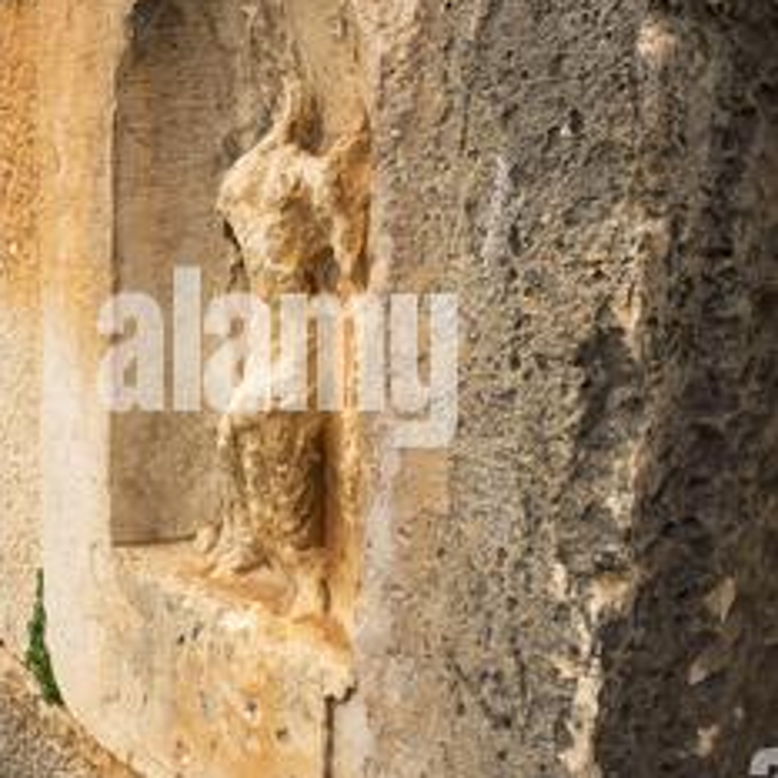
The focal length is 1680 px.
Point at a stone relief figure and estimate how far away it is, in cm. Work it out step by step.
Position in the image: (278, 262)
Endpoints: (292, 616), (305, 88)
Size in pixels = √((305 − 292)² + (616 − 88)²) = 528 px
Real size ≈ 65.5 cm
Depth = focal length × real size ÷ size in pixels = 1680 × 65.5 ÷ 528 = 208.4 cm
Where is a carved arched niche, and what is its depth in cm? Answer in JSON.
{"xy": [178, 175], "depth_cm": 233.4}
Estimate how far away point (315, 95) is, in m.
2.082
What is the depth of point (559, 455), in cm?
168.2
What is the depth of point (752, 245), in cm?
168.9
